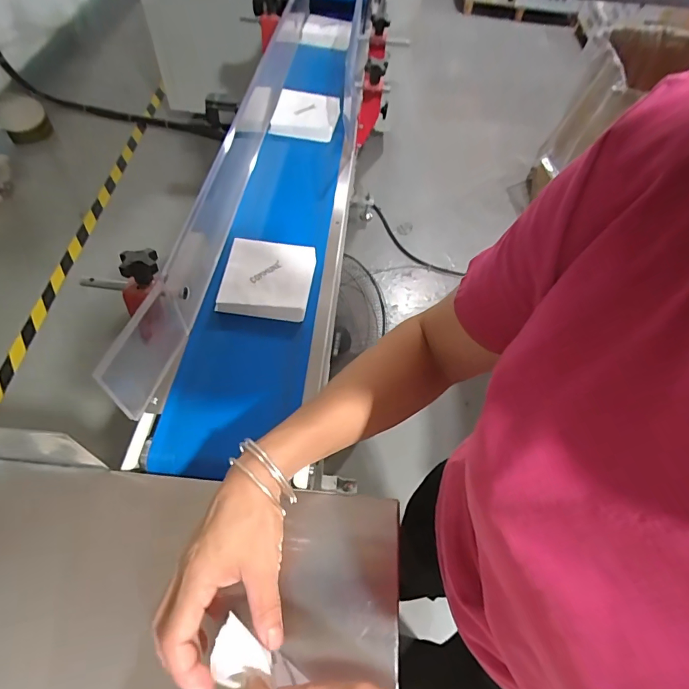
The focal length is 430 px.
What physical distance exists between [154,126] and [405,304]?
1.59 m

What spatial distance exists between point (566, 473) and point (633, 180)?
5.46 inches

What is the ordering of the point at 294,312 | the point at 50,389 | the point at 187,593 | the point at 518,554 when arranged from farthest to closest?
the point at 50,389 > the point at 294,312 > the point at 187,593 > the point at 518,554

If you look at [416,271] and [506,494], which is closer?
[506,494]

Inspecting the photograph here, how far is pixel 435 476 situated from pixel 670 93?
523 mm

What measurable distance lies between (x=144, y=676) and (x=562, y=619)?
1.245 feet

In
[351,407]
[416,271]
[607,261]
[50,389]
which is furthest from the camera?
[416,271]

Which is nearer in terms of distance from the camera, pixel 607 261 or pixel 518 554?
pixel 607 261

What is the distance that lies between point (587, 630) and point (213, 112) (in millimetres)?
1159

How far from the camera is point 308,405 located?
37.2 centimetres

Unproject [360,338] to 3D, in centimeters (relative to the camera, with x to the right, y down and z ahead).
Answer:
(5.1, -1.8, 132.6)

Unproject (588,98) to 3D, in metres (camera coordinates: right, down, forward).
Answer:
(0.914, -0.919, 1.591)

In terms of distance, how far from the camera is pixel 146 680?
0.39 m

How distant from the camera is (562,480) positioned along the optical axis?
8.13 inches

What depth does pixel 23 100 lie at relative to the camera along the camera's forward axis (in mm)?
1987

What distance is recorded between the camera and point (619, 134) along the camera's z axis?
206 mm

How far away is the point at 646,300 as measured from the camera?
0.603ft

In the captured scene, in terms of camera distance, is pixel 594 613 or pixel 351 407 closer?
pixel 594 613

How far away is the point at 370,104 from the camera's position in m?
0.86

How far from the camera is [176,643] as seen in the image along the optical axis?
27.1 centimetres

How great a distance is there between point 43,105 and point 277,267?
2.29 metres

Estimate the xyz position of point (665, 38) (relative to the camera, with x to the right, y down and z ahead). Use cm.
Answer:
(129.0, -122.8, 170.8)

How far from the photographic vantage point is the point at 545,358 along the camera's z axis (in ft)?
0.72
